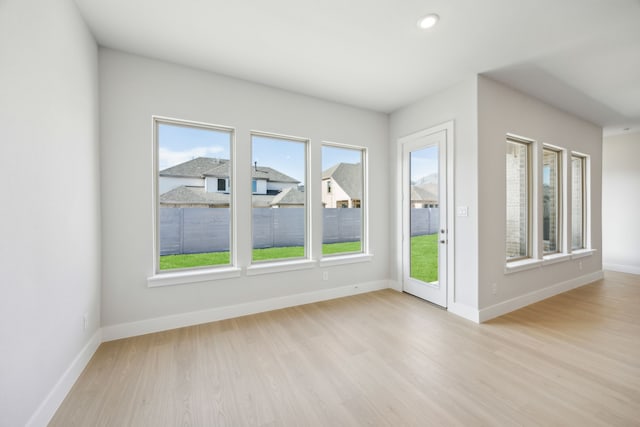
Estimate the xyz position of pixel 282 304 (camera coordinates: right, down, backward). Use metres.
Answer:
(-0.49, 1.19, -3.35)

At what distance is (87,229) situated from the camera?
218cm

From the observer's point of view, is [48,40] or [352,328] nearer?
[48,40]

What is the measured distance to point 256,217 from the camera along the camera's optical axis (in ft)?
11.1

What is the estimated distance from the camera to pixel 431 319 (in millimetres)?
3021

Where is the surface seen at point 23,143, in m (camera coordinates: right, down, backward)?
(-1.62, -0.38, -1.39)

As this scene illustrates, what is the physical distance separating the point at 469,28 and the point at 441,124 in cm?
126

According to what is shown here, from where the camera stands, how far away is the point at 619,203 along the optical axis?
5352 millimetres

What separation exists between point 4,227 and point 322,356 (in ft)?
7.30

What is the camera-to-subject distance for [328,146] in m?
3.88

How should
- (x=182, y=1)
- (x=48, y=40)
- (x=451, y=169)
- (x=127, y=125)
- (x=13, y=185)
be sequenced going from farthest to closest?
(x=451, y=169)
(x=127, y=125)
(x=182, y=1)
(x=48, y=40)
(x=13, y=185)

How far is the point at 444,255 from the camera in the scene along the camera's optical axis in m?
3.34

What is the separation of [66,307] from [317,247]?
2555 mm

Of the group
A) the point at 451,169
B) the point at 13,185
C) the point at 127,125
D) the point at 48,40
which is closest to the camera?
the point at 13,185

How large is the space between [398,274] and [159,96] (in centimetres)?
394

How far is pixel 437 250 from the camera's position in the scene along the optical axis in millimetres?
3461

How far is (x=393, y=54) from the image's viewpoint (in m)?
2.62

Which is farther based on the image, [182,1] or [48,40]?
[182,1]

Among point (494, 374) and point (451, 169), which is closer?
point (494, 374)

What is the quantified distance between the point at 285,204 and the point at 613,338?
382 centimetres

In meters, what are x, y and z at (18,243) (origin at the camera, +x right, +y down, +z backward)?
(-1.58, 0.16, -1.34)

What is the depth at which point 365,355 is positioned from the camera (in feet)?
7.50

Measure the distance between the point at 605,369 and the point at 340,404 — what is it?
218cm
